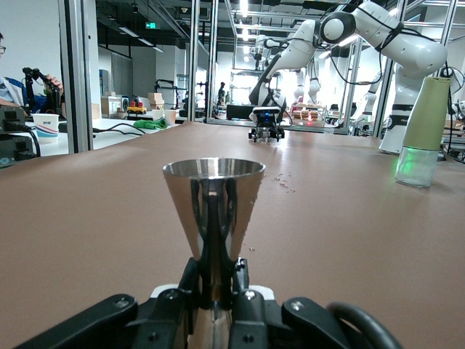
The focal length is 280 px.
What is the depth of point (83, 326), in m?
0.092
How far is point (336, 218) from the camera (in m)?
0.408
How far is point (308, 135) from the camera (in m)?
1.535
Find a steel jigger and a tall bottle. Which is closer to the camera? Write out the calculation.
Steel jigger: at (213, 203), depth ≈ 11.1 cm
Tall bottle: at (424, 117), depth ≈ 58.8 cm
Comparison: 11.1 < 58.8
Answer: steel jigger
